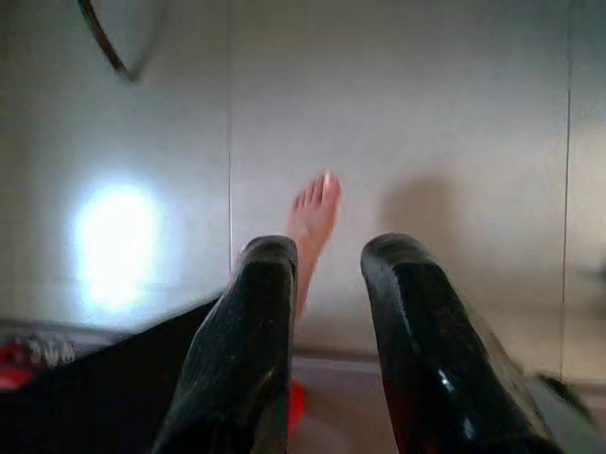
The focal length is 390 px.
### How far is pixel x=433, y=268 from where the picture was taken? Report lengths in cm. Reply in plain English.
Roughly 7.3 centimeters from the viewpoint.

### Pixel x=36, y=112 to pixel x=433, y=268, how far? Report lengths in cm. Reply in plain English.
Roughly 105.6 centimeters.

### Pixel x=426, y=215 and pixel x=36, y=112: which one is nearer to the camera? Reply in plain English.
Pixel x=426, y=215, by the look of it.

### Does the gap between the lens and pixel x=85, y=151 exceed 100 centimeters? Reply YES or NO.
NO.

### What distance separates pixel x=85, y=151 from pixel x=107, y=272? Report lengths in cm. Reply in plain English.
Looks like 27.0 centimeters.

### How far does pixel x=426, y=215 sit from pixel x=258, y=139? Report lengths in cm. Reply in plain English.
I get 32.9 centimeters.

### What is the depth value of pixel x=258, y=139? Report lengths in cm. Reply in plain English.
It's 70.6 centimeters away.

